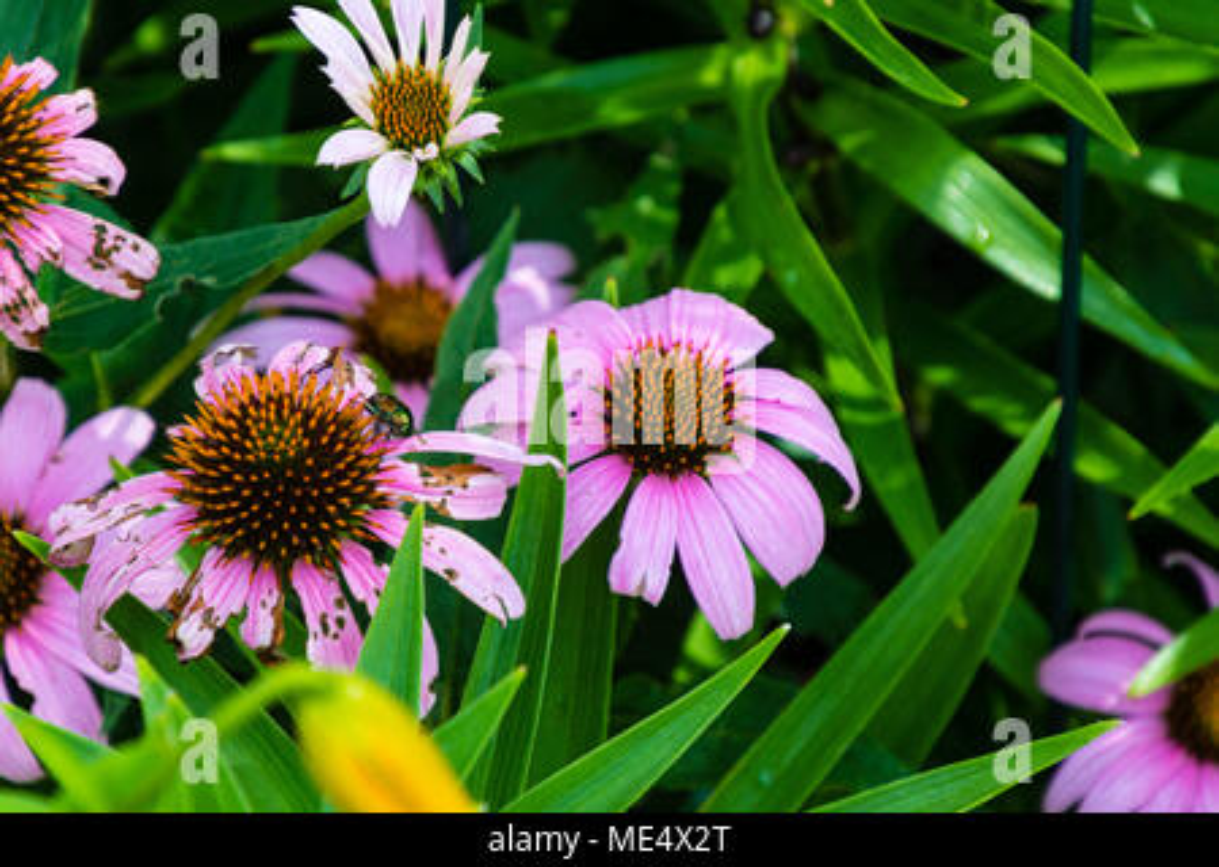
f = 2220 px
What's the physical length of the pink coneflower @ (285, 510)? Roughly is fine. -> That's around 3 inches.
